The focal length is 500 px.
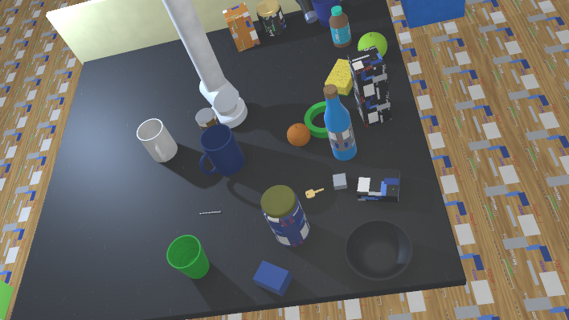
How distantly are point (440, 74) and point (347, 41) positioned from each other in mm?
960

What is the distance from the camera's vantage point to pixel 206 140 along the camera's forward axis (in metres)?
1.30

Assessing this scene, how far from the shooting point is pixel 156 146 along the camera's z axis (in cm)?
133.0

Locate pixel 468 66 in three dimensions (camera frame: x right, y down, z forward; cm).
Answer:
(82.6, -42.0, 229.0)

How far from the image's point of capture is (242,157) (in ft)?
4.35

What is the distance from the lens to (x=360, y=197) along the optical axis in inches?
46.49

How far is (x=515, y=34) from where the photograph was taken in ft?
7.65

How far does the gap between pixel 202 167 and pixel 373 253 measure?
1.532ft

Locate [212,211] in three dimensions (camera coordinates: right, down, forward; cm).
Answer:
(-18.2, 13.1, 127.0)

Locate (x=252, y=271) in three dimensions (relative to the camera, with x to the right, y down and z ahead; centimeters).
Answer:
(-7.3, 25.3, 115.3)

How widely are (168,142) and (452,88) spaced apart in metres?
1.39

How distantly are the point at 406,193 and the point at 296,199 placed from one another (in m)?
0.27

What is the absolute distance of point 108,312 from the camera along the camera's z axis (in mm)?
1177

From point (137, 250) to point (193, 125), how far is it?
0.40 metres

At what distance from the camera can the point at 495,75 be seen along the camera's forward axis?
7.295ft

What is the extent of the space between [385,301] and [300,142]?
77.7 centimetres

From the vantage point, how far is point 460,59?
2323 mm

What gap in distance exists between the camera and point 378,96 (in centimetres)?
123.2
